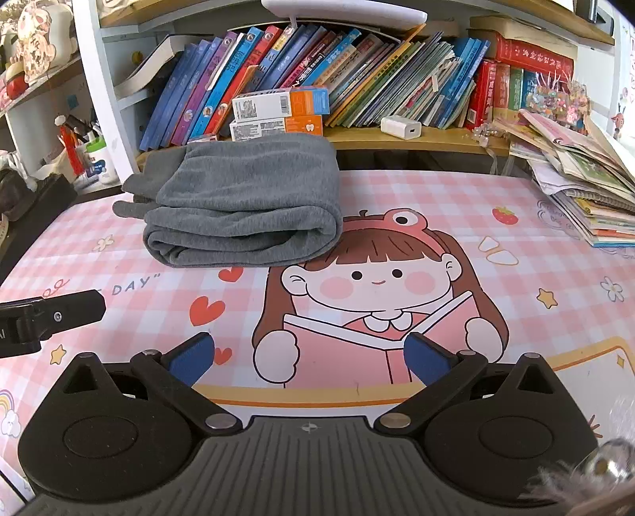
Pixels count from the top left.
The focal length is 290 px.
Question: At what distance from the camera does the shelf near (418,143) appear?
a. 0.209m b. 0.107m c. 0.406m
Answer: c

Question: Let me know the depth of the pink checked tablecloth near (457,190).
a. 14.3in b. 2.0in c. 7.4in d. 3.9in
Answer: a

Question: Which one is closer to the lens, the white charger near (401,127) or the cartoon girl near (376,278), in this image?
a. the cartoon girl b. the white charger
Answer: a

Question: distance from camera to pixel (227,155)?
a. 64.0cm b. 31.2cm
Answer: b

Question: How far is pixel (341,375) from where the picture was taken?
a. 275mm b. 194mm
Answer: b

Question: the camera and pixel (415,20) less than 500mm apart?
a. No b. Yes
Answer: b

